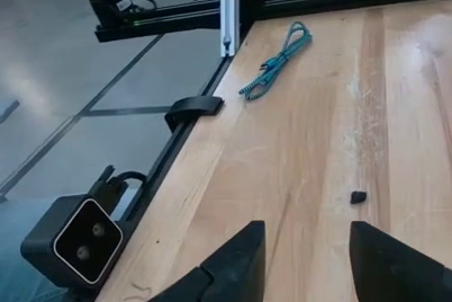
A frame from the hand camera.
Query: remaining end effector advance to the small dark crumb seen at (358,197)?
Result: Around 5.3 in
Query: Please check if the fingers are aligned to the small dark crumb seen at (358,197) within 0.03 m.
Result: No
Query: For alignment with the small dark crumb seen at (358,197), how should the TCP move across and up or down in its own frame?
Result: Right by 1.9 in, down by 2.0 in
